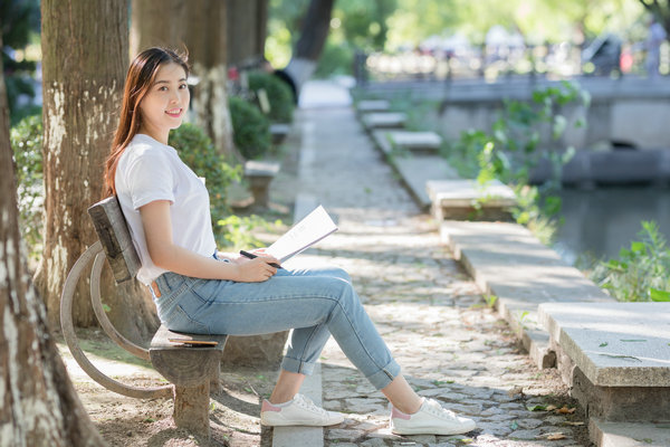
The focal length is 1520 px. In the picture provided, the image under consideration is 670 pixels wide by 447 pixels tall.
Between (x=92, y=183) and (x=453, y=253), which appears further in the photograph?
(x=453, y=253)

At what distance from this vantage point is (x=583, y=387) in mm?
7190

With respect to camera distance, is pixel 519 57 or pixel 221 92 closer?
pixel 221 92

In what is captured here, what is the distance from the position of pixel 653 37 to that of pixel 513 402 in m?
44.5

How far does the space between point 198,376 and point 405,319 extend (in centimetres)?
447

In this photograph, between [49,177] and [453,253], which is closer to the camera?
[49,177]

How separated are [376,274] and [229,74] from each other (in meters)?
15.2

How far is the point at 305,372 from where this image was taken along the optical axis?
666cm

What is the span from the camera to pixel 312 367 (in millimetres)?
6661

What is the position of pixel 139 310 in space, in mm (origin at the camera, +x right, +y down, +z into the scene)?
(-1142, 504, 8850)

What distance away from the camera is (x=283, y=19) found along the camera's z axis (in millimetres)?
75330

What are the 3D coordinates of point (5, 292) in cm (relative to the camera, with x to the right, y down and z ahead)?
(-90, 19, 414)

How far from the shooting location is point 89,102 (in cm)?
849

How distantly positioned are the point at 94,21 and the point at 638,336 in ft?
11.5

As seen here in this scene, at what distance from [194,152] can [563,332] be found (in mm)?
4994

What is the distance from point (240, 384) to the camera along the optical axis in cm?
778

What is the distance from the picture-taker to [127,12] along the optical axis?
8850mm

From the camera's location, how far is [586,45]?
5172 cm

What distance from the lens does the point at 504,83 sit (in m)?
45.4

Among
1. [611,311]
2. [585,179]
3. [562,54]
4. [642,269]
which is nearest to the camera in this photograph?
[611,311]

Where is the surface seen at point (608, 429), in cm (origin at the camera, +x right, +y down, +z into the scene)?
(114, 86, 633)

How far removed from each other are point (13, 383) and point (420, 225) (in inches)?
466

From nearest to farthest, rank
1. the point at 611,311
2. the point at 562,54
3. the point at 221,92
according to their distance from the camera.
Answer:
the point at 611,311, the point at 221,92, the point at 562,54
